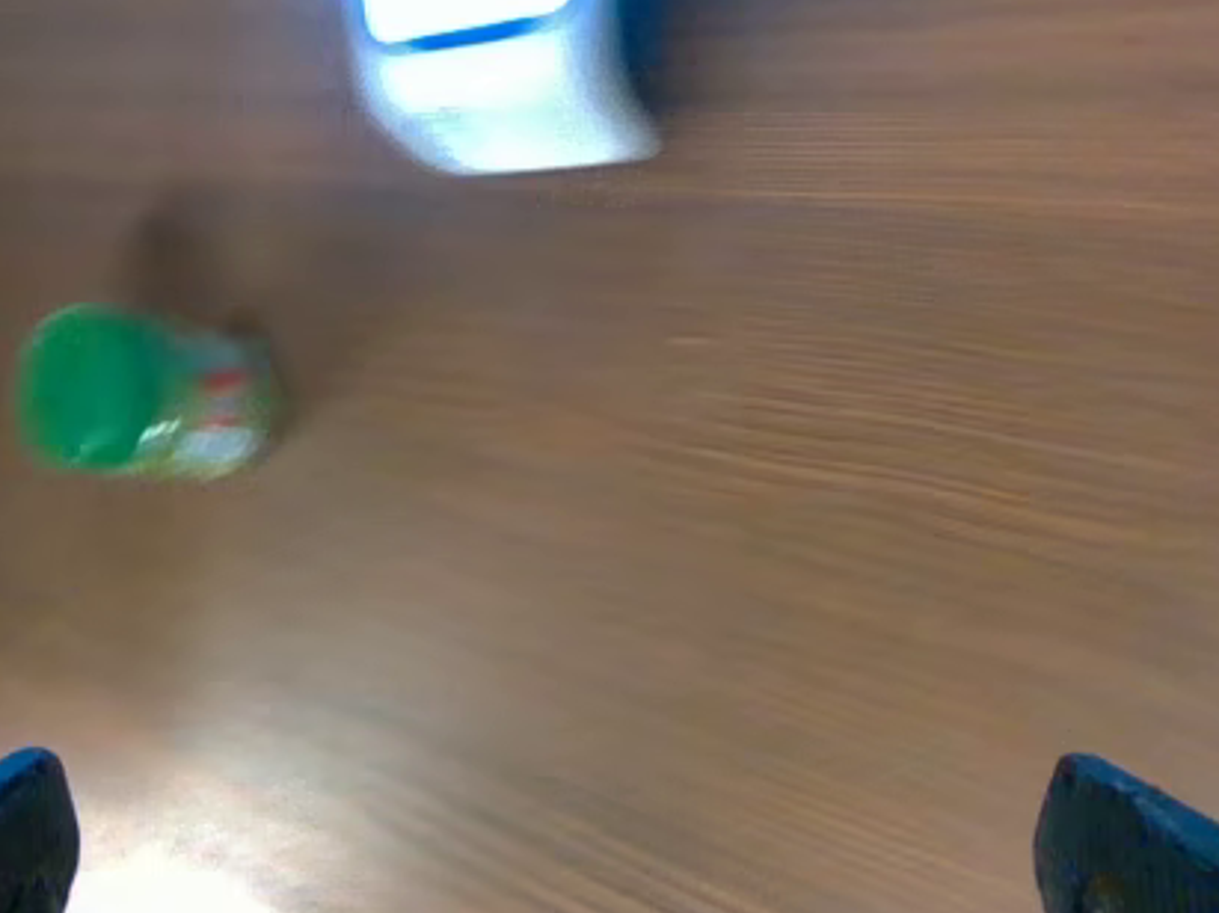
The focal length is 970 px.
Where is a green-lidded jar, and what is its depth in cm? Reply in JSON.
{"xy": [149, 398], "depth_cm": 38.5}
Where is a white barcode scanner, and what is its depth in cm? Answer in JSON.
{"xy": [484, 1], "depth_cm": 32.9}
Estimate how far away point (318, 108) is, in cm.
45.3
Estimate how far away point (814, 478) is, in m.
0.326
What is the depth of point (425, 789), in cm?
39.2
